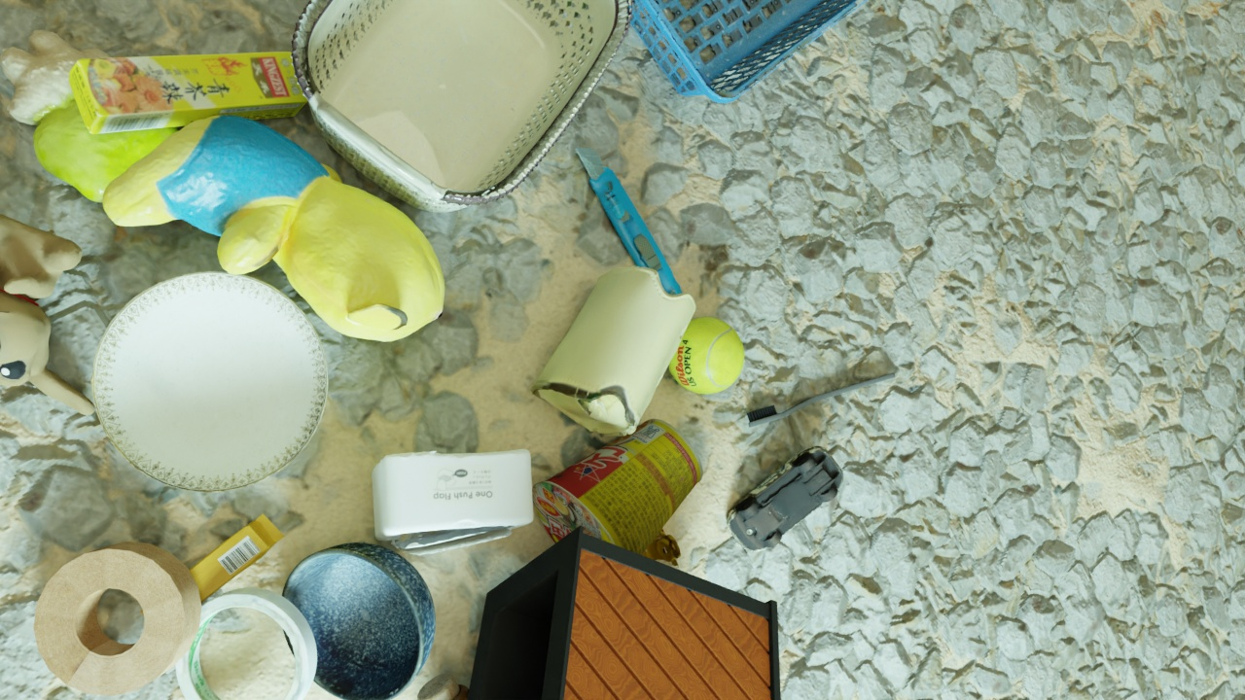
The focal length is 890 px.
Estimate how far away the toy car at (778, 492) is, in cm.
79.0
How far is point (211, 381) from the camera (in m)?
0.58
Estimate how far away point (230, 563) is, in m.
0.61
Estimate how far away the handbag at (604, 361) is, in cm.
70.1
